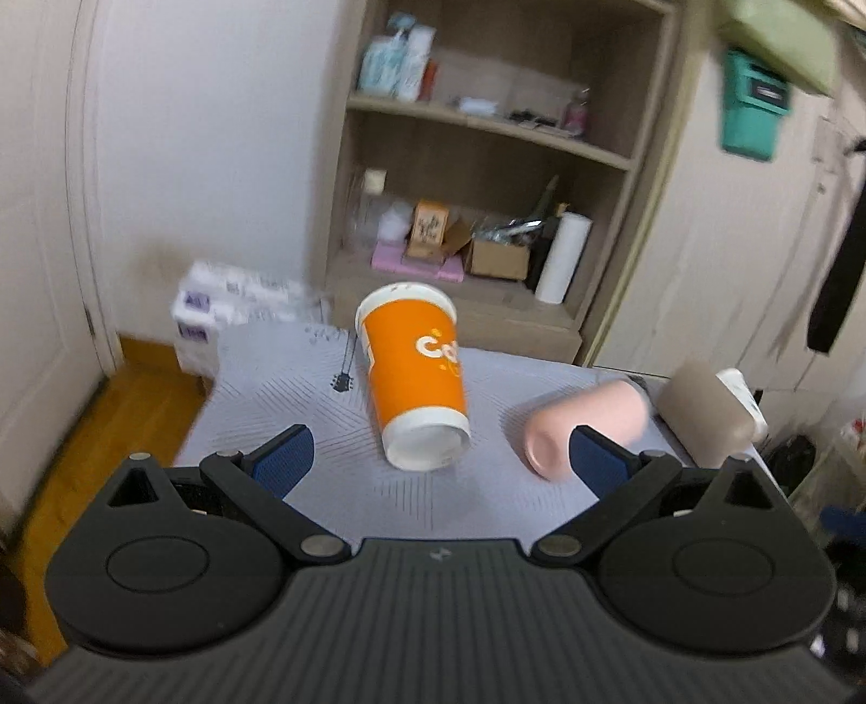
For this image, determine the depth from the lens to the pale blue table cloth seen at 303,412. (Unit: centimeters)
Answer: 30.4
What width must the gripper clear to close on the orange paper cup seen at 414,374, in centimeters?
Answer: 6.8
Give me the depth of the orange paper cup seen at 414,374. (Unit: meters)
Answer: 0.273
